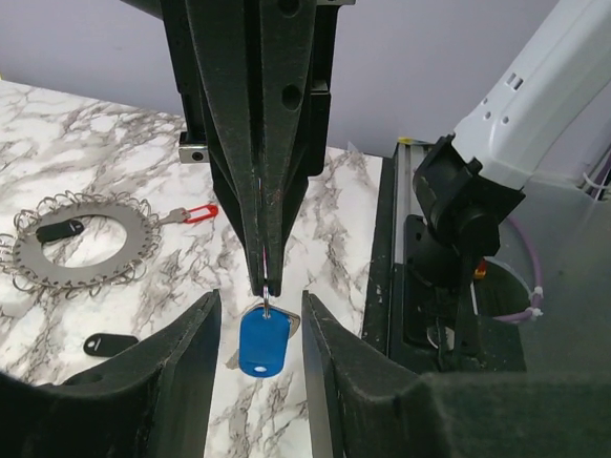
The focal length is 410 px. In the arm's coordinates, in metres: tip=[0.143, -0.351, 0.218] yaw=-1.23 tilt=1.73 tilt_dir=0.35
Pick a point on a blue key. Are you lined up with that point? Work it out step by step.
Blue key: at (265, 336)
Where the gripper would land if lowered straight down: below the picture
Offset right in the picture: about 0.003 m
Offset up in the picture: about 0.009 m
Picture right, in the arm's axes = (cos(yaw), sin(yaw)) = (cos(-1.23), sin(-1.23)) = (0.334, -0.942)
Picture up, in the arm's axes = (-sin(yaw), cos(yaw)) = (0.942, 0.334)
Move = offset right * picture right + offset up * picture up = 0.003 * (0.334, -0.942) + 0.009 * (0.942, 0.334) = (0.009, 0.000) m
New position = tip + move = (0.143, -0.351) + (0.009, 0.000) = (0.152, -0.351) m
Length of the move = sqrt(0.009^2 + 0.000^2) = 0.009 m
Lined up (within 0.02 m)? 0.009 < 0.02, so yes
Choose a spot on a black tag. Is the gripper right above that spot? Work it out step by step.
Black tag: at (51, 232)
Where the gripper would land if lowered straight down: below the picture
Offset right in the picture: about -0.227 m
Offset up in the picture: about 0.247 m
Picture right, in the arm's axes = (cos(yaw), sin(yaw)) = (cos(-1.23), sin(-1.23)) = (0.334, -0.942)
Picture up, in the arm's axes = (-sin(yaw), cos(yaw)) = (0.942, 0.334)
Move = offset right * picture right + offset up * picture up = -0.227 * (0.334, -0.942) + 0.247 * (0.942, 0.334) = (0.157, 0.296) m
New position = tip + move = (0.143, -0.351) + (0.157, 0.296) = (0.300, -0.055) m
Length of the move = sqrt(0.157^2 + 0.296^2) = 0.335 m
Lined up (within 0.02 m)? 0.335 >= 0.02, so no
